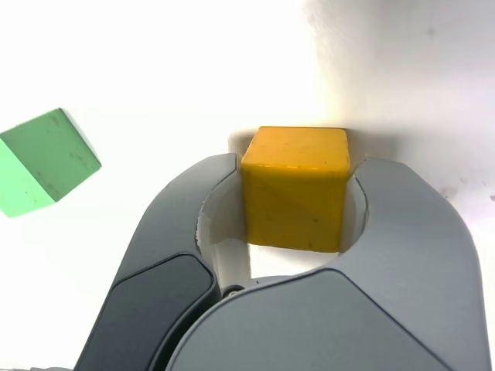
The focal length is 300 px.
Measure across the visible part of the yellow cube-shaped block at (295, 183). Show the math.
Real size ~ 5.5 cm
Edge pixels: (293, 249), (297, 127)
Size in pixels = sqrt((297 - 293)**2 + (249 - 127)**2) = 122 px
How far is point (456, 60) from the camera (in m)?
0.116
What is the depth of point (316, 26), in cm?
12.0
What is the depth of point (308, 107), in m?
0.137
